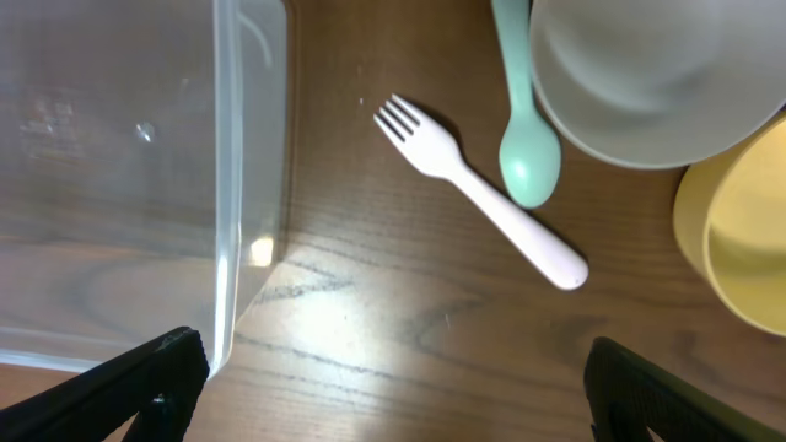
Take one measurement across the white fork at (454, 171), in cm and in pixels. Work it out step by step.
Actual span ≈ 15.8 cm
Endpoints: (383, 104), (576, 286)
Span in the image = √((576 − 383)² + (286 − 104)²) = 265 px
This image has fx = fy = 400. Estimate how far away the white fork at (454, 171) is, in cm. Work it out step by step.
Depth = focal length × actual span / span in the image = 400 × 15.8 / 265 = 23.8 cm
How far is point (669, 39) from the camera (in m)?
0.209
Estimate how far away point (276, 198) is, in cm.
24.7
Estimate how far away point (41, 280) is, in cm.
27.3
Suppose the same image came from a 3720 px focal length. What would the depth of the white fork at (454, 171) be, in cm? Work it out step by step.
Depth = focal length × actual span / span in the image = 3720 × 15.8 / 265 = 221.8 cm
